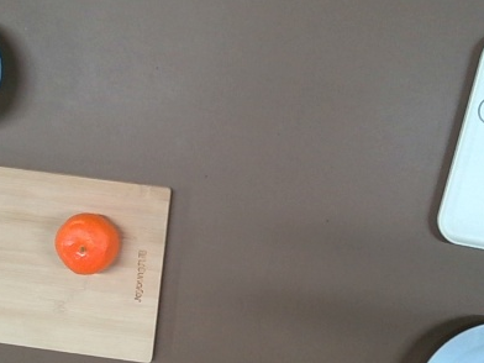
the orange at pixel [88, 237] real width: 7 cm
